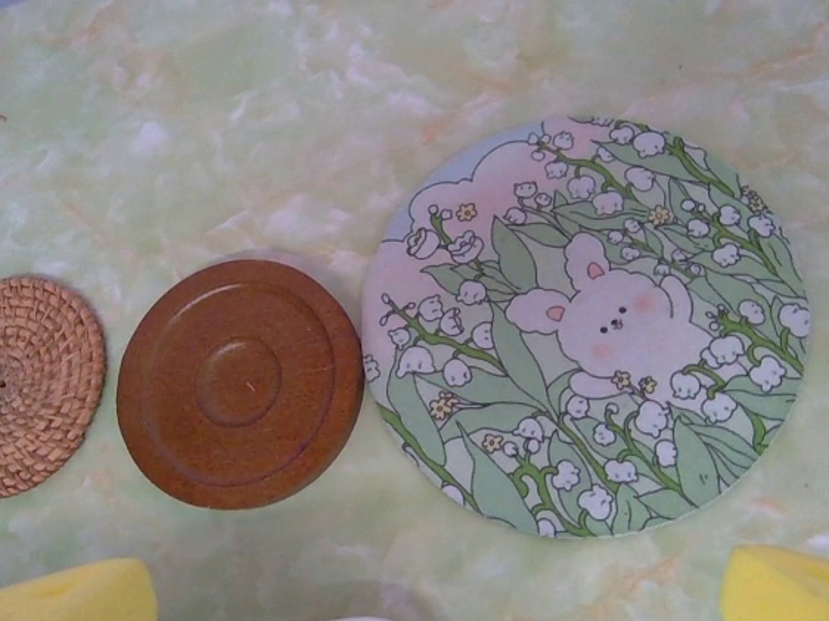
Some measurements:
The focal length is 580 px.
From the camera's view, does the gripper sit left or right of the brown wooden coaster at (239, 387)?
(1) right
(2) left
(1)
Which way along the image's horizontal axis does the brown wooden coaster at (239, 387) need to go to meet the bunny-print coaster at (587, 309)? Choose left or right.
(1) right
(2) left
(1)
